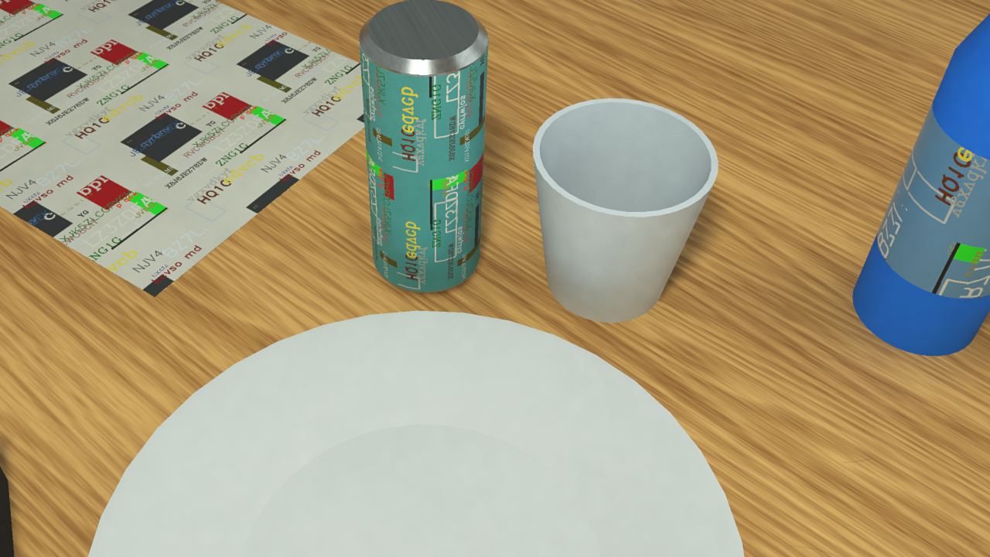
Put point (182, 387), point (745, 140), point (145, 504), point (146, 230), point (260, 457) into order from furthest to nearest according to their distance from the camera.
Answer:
point (745, 140), point (146, 230), point (182, 387), point (260, 457), point (145, 504)

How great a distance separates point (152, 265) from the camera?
50.8 cm

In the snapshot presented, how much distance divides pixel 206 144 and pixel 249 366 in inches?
7.13

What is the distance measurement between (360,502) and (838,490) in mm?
199

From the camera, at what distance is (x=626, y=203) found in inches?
20.23

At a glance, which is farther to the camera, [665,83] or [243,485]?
[665,83]

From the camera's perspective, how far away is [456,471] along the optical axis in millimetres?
428

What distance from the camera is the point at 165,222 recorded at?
1.736 feet

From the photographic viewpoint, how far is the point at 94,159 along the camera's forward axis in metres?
0.56

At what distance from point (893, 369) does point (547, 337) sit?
0.17 m

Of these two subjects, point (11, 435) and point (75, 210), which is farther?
point (75, 210)

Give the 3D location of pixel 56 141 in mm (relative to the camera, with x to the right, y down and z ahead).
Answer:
(-242, -76, 570)

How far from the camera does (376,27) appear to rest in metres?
0.42

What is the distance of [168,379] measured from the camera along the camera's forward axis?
1.509ft

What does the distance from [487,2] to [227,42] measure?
0.564 ft

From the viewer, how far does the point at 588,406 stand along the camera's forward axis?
0.44 meters

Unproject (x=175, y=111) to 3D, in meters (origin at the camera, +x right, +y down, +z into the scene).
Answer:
(-0.183, -0.096, 0.593)
